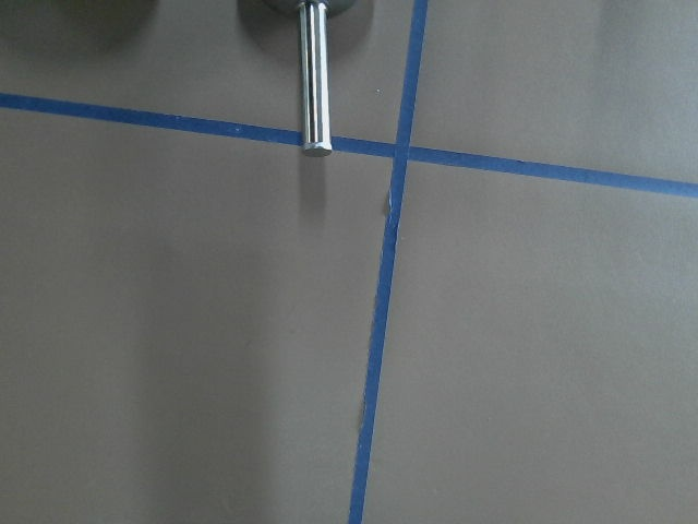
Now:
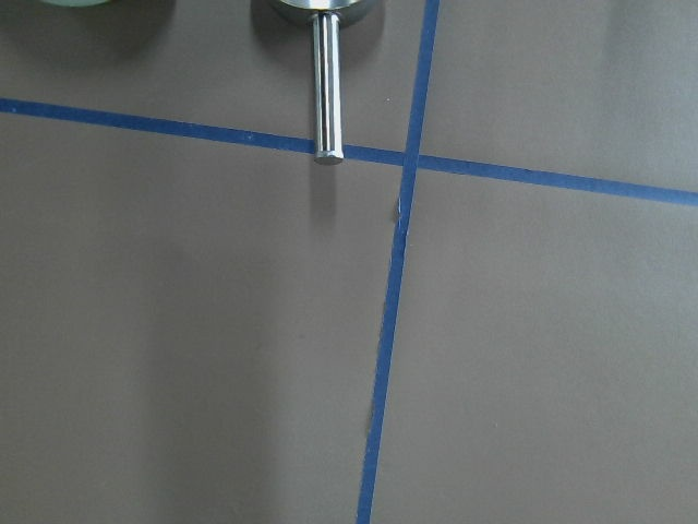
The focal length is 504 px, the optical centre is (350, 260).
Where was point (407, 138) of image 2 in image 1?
[397, 129]
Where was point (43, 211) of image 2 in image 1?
[26, 206]
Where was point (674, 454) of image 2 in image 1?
[668, 447]
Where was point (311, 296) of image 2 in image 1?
[301, 291]
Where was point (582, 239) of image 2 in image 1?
[576, 231]
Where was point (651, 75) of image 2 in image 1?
[645, 64]
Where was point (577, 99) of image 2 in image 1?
[570, 89]
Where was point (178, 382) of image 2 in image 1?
[166, 379]
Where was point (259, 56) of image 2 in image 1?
[245, 46]
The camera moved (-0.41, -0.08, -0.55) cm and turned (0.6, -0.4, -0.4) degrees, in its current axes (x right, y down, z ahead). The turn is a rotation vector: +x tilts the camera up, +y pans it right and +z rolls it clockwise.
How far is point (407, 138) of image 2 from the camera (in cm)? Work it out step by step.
In image 1: (397, 129)
Lens distortion: small
Corrected for the turn = (397, 129) rotated by (-0.6, 0.4, 0.4) degrees = (401, 135)
Parallax in x = 401 − 407 = -6 px, too small to triangulate
Depth by eye ≈ 37.0 cm
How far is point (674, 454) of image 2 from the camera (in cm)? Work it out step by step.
In image 1: (668, 447)
Lens distortion: small
Corrected for the turn = (668, 447) rotated by (-0.6, 0.4, 0.4) degrees = (673, 456)
Parallax in y = 456 − 454 = 2 px, too small to triangulate
Depth by eye ≈ 38.2 cm
